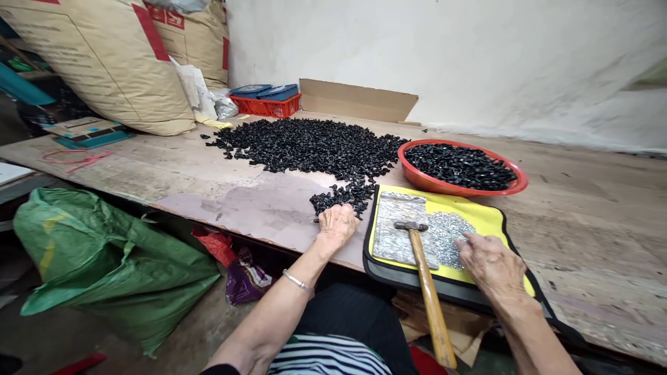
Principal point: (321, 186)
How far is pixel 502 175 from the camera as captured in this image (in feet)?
1.352

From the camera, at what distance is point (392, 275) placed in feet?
0.960

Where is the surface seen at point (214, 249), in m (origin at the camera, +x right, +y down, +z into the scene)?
(-0.327, 0.258, 0.504)

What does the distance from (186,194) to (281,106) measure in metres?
0.694

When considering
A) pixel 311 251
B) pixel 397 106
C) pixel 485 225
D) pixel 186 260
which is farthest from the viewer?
pixel 397 106

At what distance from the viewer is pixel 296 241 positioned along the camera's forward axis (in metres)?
0.343

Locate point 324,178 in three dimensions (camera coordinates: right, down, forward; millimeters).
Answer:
(11, -34, 505)

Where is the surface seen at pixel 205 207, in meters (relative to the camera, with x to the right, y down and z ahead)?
(-0.291, 0.068, 0.412)

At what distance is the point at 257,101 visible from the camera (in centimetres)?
82.4

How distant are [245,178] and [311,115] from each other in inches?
26.41

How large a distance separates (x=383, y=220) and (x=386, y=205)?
2.25 inches

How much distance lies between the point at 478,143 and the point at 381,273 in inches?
36.40

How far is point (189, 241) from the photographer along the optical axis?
76.9 cm

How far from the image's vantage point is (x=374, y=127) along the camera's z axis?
820mm

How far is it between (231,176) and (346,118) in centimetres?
72.7

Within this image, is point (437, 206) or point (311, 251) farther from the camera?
point (437, 206)

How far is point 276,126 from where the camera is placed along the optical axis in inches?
29.84

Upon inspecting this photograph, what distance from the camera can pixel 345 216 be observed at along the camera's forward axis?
12.11 inches

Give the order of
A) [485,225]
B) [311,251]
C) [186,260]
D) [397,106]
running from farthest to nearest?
[397,106]
[186,260]
[485,225]
[311,251]

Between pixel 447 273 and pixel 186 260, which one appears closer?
pixel 447 273

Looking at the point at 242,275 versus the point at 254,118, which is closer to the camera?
the point at 242,275

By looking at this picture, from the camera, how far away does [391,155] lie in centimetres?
60.8

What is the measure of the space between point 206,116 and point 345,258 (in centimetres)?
102.4
